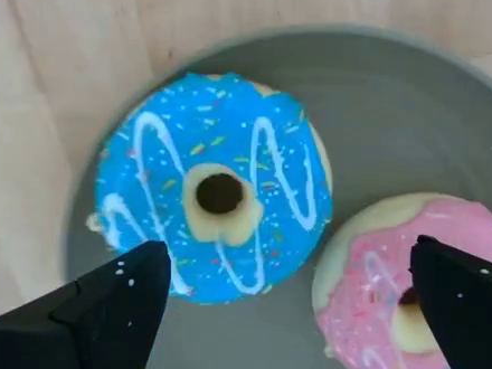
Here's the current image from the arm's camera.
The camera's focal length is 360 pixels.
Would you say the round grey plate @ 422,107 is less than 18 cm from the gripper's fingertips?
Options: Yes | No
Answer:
Yes
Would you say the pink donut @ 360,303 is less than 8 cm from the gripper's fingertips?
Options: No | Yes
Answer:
Yes
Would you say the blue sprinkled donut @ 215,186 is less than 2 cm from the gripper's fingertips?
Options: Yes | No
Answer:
No
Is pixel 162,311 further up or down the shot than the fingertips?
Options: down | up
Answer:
down
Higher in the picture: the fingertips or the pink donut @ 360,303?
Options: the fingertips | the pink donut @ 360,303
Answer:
the fingertips
